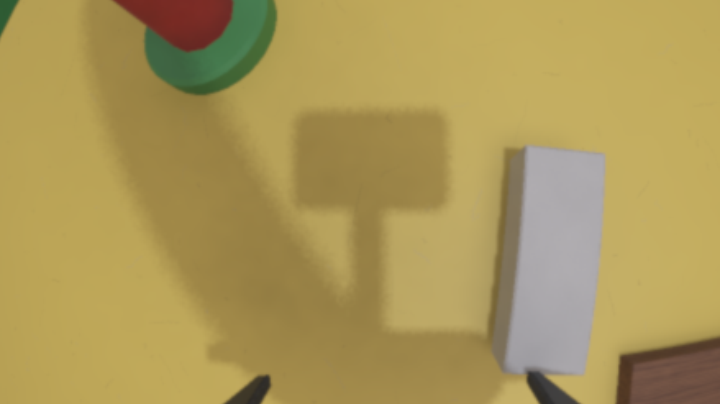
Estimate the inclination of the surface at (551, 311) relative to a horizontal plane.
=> around 0 deg
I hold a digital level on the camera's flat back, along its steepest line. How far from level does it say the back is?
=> around 11 deg
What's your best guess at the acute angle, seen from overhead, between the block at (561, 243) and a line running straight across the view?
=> around 83 deg
